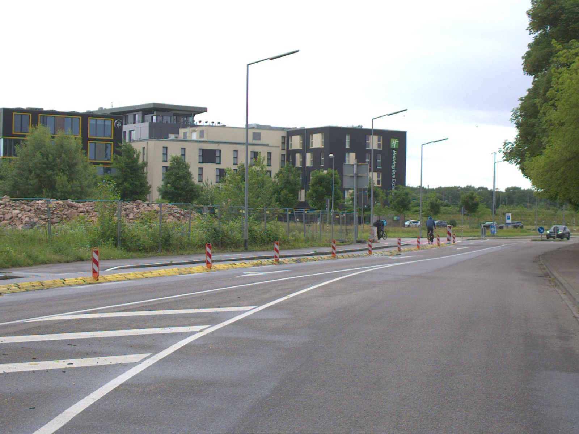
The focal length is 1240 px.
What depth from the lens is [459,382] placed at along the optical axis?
11.9 m

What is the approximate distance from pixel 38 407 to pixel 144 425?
3.28 ft

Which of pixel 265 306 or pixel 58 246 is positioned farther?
pixel 58 246

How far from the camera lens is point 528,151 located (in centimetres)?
5165

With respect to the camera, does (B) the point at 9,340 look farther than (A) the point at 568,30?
No

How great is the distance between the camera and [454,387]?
37.7 ft

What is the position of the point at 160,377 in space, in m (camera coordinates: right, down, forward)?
(-1.19, 1.48, 11.47)

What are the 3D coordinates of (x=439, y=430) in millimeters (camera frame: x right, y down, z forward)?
(1113, 1575, 9229)

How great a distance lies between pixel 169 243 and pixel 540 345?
1261 inches

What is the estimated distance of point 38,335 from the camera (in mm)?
14428

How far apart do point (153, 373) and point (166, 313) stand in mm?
6539

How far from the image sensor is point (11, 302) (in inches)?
786

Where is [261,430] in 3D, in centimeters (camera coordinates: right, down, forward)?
(-20, 153, 891)

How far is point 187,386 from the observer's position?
10.8m

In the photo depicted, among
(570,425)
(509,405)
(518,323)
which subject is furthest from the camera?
(518,323)

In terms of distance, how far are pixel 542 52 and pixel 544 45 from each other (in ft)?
1.74

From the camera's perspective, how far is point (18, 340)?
13821 mm

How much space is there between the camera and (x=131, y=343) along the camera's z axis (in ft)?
46.0

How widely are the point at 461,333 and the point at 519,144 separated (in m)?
37.3

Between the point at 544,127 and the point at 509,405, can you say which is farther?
the point at 544,127

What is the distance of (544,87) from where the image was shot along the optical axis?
170ft

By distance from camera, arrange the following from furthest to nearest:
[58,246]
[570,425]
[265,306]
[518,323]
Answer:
[58,246] → [265,306] → [518,323] → [570,425]

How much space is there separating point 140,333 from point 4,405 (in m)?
5.79
